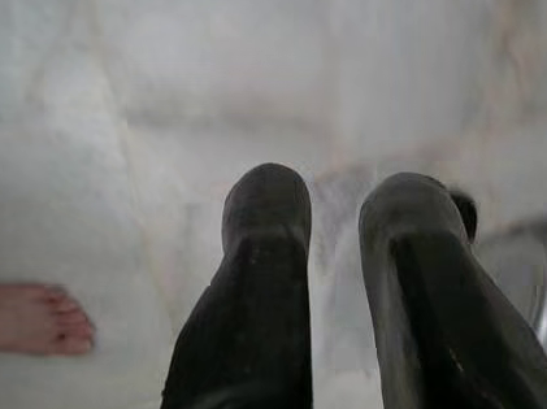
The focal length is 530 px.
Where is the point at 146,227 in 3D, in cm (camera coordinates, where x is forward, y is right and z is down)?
(66.0, -15.6, 2.8)

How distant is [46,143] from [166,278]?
0.724ft

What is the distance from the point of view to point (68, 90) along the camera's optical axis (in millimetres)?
646

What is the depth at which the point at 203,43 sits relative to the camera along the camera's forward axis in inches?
24.79

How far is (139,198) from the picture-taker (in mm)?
657

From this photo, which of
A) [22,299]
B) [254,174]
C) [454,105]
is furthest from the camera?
[22,299]

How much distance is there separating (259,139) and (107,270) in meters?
0.249

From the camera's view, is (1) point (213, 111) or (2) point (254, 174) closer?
(2) point (254, 174)

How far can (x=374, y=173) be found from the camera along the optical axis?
24.89 inches

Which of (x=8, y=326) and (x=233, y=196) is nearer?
(x=233, y=196)

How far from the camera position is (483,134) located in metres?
0.620

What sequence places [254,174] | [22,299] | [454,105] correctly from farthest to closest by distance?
[22,299]
[454,105]
[254,174]

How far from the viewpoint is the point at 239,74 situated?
0.632 m

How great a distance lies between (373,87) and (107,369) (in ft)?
1.580

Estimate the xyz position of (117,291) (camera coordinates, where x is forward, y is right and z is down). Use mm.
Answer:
(672, -193, 107)

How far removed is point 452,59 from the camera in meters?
0.613

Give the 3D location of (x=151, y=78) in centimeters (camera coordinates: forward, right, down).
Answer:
(63.9, -14.7, -15.2)

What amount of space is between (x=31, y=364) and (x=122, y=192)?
25.1 centimetres

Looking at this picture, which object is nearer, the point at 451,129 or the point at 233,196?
the point at 233,196

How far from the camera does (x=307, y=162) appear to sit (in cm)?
63.7

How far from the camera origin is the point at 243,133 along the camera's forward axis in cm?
64.0

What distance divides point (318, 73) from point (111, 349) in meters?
0.429

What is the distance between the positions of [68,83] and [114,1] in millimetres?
113
